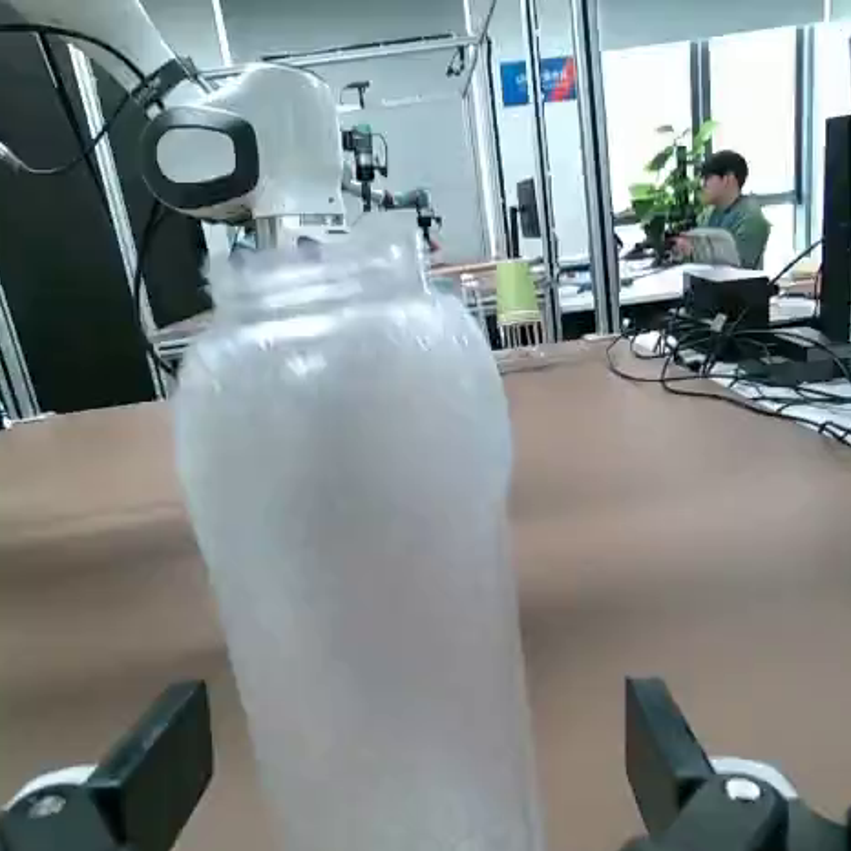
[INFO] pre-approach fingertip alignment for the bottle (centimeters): 1.5 left and 3.0 up
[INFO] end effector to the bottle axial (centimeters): 0.8
